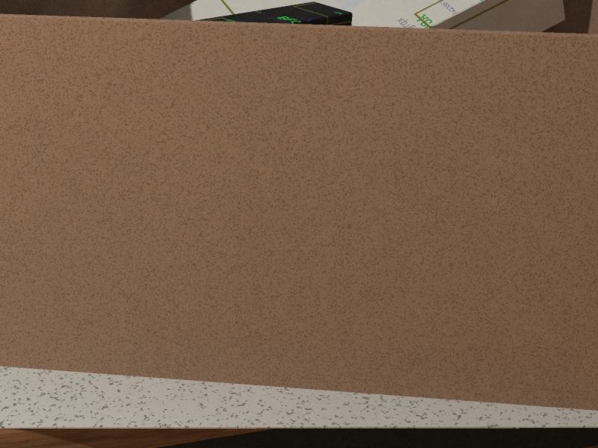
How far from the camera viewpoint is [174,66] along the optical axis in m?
0.57

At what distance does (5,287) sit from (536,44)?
339mm

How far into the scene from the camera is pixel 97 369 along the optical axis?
0.65 m

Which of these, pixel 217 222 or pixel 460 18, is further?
pixel 460 18

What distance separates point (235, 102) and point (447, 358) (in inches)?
7.61

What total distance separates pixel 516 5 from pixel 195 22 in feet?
1.13

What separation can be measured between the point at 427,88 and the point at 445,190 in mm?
58

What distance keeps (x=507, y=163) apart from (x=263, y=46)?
14.4cm

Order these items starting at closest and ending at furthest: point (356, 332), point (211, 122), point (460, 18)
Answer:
point (211, 122) < point (356, 332) < point (460, 18)

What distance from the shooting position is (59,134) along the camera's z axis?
594 mm

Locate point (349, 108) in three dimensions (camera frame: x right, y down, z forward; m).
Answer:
(0.027, -0.062, 0.567)

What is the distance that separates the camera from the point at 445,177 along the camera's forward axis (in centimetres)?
57.5

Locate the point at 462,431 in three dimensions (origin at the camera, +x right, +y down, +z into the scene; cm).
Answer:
(25.5, 32.4, 166.1)

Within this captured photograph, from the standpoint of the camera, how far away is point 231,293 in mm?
620

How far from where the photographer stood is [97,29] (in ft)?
1.86

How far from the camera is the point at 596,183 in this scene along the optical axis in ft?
1.85

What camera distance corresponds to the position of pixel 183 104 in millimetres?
578

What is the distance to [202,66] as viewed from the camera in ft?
1.86

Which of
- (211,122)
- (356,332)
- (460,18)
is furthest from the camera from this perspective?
(460,18)

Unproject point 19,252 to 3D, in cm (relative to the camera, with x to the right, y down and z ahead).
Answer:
(-16.5, 1.7, 62.8)

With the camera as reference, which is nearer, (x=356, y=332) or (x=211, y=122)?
(x=211, y=122)

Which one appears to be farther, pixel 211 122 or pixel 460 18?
pixel 460 18

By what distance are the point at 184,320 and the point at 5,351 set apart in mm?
118
